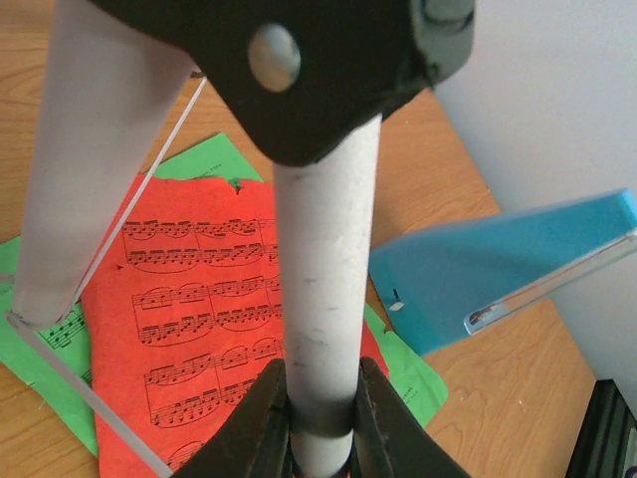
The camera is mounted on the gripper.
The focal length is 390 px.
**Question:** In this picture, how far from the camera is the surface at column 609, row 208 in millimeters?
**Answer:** Around 247 mm.

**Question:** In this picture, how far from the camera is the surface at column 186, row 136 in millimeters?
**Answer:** Around 304 mm.

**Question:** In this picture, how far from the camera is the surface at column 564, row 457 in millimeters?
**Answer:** Around 445 mm.

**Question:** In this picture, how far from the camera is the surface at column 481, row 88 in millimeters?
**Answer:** Around 631 mm.

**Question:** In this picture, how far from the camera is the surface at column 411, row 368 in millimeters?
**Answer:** Around 348 mm.

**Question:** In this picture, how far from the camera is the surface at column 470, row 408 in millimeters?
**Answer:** Around 379 mm.

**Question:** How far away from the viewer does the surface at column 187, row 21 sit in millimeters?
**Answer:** I'd estimate 47 mm.

